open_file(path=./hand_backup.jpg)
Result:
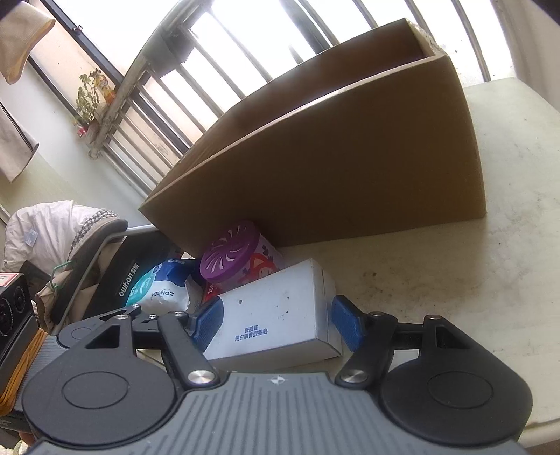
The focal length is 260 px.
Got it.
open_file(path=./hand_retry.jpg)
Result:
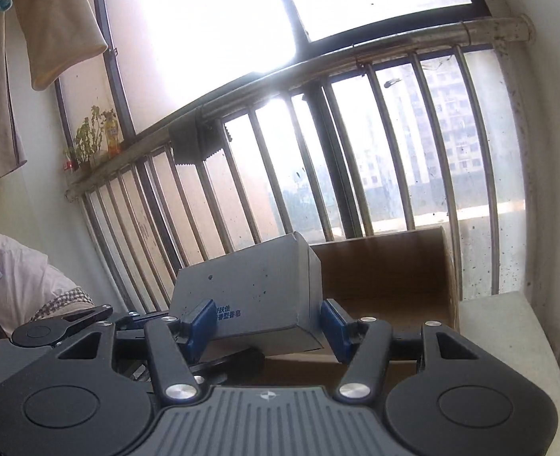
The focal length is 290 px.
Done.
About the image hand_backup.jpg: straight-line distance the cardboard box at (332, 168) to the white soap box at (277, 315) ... 0.096 m
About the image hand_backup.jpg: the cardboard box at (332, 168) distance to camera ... 0.159 m
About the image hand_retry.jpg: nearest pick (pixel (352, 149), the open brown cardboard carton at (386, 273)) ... the open brown cardboard carton at (386, 273)
